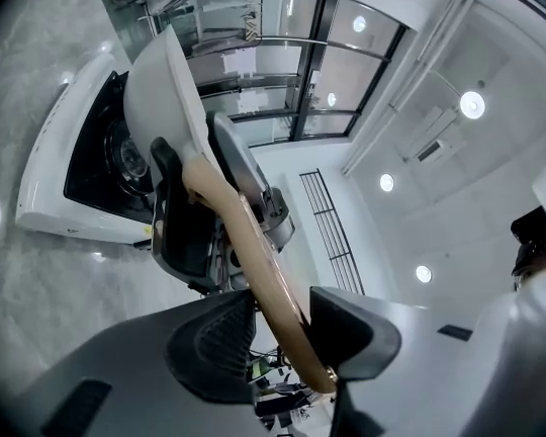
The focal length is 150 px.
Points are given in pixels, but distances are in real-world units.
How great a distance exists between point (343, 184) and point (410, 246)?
2.68m

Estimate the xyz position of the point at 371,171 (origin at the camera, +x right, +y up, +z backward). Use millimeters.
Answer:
(2883, 1384, -3865)

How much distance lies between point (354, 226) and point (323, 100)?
3356mm

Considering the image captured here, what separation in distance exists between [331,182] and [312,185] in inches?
24.87

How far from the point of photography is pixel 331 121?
3213mm

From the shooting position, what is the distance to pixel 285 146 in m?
3.48

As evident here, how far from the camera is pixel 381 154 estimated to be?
3380 millimetres

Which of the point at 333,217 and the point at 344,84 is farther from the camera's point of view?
the point at 333,217

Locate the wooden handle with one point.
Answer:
(251, 260)

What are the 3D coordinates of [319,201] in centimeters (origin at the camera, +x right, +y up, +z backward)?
(132.4, 48.1, -426.3)

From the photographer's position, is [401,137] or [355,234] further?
[355,234]

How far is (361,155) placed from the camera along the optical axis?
3590 millimetres

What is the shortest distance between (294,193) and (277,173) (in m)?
0.77

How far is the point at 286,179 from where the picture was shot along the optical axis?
442.4 centimetres

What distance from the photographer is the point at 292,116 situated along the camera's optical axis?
2865mm

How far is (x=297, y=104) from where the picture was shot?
8.327ft

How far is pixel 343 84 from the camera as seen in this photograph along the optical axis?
222.6 centimetres
